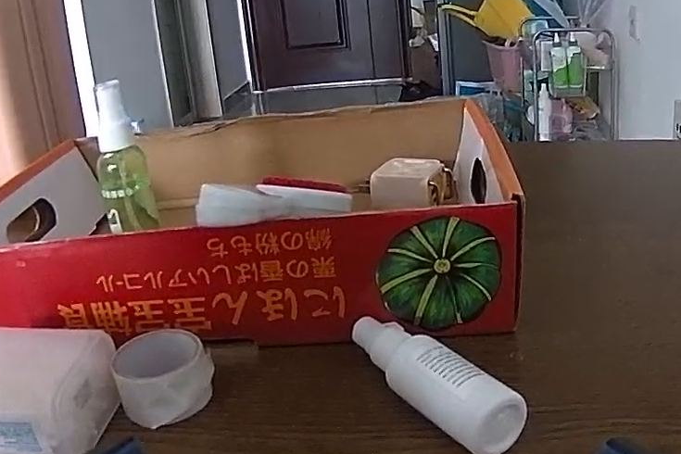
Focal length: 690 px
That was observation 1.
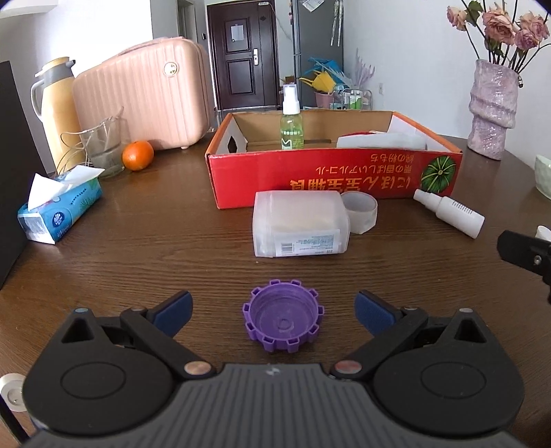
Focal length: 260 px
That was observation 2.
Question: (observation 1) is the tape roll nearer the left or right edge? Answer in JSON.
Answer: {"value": "left"}

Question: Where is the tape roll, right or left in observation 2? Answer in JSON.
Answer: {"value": "right"}

